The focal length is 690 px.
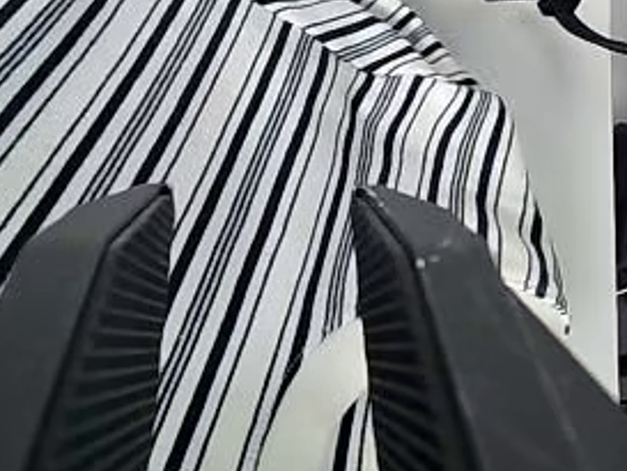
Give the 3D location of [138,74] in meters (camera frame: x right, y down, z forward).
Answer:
(-0.057, -0.052, 0.219)

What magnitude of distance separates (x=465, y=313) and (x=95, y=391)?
0.04m

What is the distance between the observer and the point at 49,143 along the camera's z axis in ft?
0.63

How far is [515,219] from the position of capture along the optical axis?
27.2 cm

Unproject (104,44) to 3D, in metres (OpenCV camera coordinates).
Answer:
(-0.067, -0.061, 0.216)

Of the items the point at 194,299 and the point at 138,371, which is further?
the point at 194,299

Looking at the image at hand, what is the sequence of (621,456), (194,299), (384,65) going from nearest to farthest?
(621,456)
(194,299)
(384,65)

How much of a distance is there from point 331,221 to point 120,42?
0.09 m

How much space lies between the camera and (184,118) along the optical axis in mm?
224

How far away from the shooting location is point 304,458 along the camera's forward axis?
19.7 centimetres

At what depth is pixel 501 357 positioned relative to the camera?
6.4cm

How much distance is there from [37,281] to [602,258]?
0.31 meters

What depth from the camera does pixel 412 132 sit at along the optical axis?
10.79 inches

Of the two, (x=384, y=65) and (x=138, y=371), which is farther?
(x=384, y=65)

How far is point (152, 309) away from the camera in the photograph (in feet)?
0.27

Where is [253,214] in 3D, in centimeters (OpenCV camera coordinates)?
(-1.9, -0.7, 22.4)

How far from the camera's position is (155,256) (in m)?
0.09

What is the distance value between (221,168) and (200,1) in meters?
0.07

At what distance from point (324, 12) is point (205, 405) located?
167 mm

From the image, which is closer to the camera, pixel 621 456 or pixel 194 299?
pixel 621 456

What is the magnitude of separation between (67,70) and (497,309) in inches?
6.84

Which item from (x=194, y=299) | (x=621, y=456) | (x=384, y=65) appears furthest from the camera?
(x=384, y=65)

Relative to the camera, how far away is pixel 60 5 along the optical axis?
0.21m
